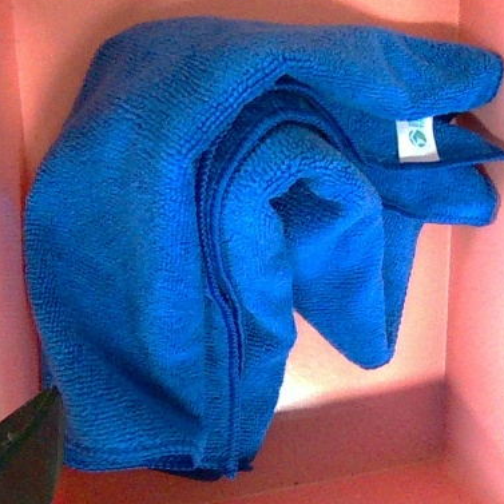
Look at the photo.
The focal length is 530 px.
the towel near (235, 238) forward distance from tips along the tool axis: 10.8 centimetres
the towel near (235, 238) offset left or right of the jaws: Left: 0.8 centimetres
